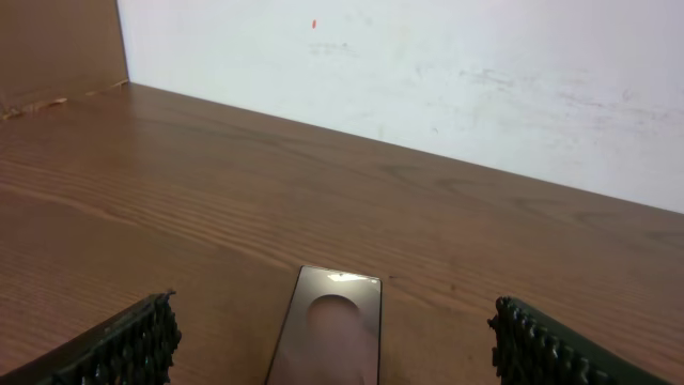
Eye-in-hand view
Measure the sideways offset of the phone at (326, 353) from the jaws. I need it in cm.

1.4 cm to the left

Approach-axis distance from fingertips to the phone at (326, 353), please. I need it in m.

Approximately 0.113 m

